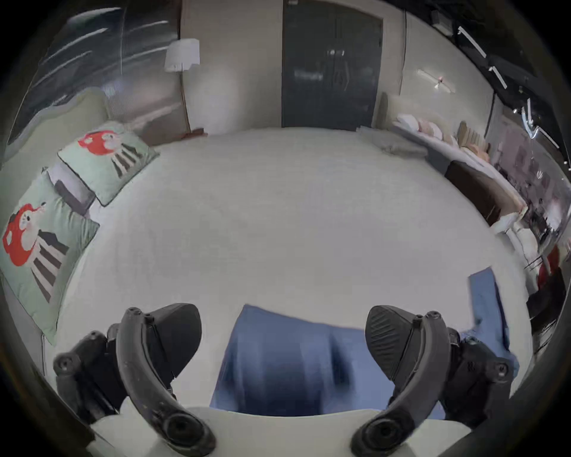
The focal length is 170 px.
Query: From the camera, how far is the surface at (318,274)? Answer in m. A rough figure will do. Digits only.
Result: 0.25
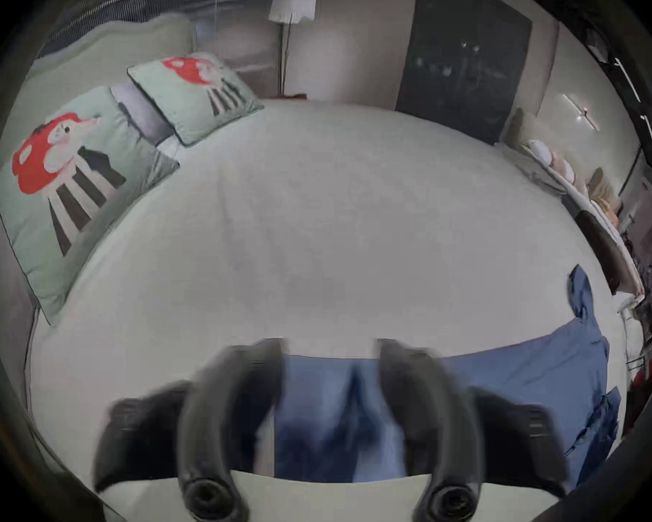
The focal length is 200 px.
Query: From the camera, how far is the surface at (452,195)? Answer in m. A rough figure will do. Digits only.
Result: 0.32
